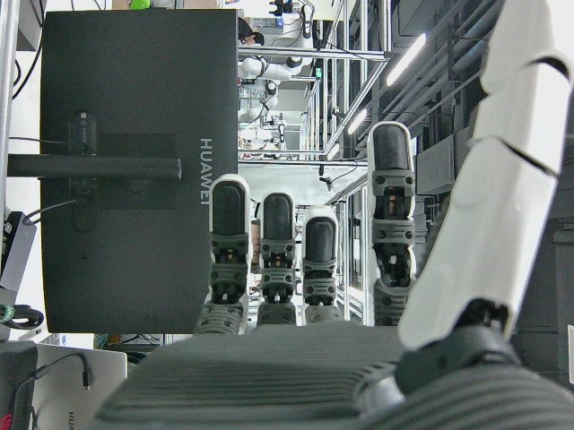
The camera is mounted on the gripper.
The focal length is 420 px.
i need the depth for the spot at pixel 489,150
91 mm.
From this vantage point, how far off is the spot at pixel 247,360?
101 mm.
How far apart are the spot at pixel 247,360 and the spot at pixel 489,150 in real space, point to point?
74 mm.
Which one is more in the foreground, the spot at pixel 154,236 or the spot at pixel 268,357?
The spot at pixel 268,357.
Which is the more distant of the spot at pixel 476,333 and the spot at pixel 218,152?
The spot at pixel 218,152.
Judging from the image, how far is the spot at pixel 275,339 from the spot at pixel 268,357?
10 mm.
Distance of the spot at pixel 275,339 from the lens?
112 mm.
